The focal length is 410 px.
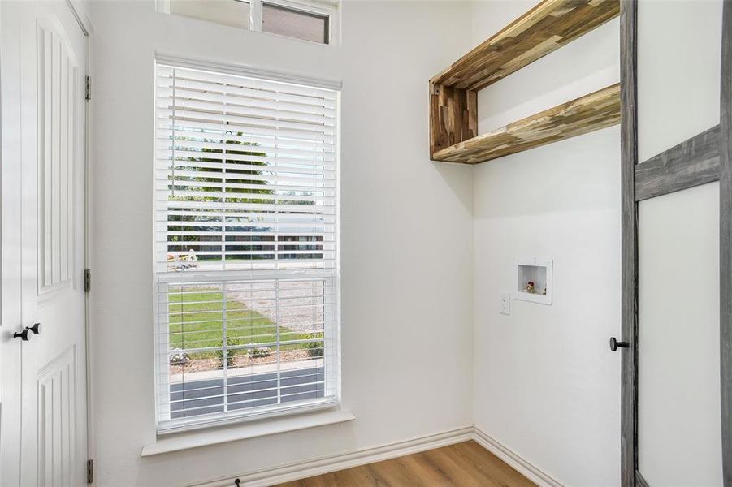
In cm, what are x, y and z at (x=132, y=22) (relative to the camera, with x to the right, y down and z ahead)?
(-102, -97, 179)

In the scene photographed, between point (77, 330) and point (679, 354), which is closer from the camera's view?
point (679, 354)

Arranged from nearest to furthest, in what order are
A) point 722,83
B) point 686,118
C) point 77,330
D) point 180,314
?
point 722,83, point 686,118, point 77,330, point 180,314

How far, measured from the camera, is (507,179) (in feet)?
7.25

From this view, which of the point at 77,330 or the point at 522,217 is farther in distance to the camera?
the point at 522,217

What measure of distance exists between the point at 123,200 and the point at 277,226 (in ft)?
2.22

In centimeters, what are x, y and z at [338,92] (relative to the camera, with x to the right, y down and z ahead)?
(-15, -80, 218)

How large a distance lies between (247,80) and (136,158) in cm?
64

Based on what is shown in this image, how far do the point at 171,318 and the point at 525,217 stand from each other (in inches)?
70.8

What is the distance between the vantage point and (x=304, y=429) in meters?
2.08

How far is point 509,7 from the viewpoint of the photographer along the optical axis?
6.96 ft

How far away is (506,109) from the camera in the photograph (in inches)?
86.4

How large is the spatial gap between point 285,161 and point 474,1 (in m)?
1.50

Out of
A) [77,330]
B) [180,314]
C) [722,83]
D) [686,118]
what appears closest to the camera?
[722,83]

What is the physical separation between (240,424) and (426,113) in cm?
193

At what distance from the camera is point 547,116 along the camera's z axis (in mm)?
1597

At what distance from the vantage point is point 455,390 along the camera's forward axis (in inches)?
96.0

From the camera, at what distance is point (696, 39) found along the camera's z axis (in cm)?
73

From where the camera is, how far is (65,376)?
1.47 metres

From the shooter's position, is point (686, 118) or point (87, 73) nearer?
point (686, 118)

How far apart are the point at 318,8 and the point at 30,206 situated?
65.6 inches

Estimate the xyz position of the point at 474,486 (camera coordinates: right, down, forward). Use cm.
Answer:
(52, 118, 199)

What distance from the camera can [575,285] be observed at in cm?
182
